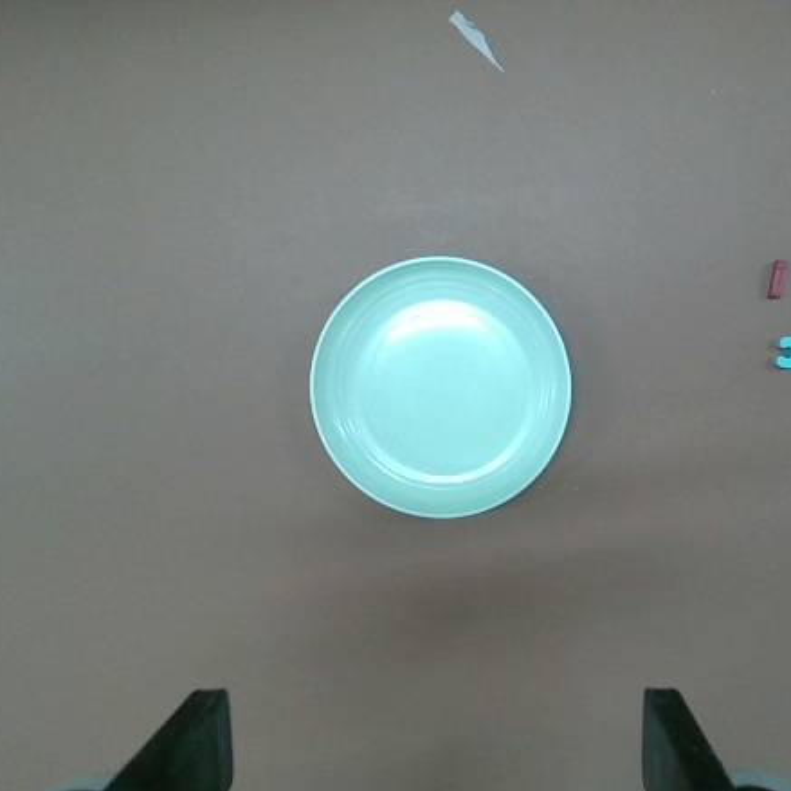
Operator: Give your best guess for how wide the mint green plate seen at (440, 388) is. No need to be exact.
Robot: 20cm.
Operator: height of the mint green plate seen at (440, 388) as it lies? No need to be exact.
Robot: 2cm.
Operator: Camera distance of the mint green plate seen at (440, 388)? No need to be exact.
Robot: 55cm.
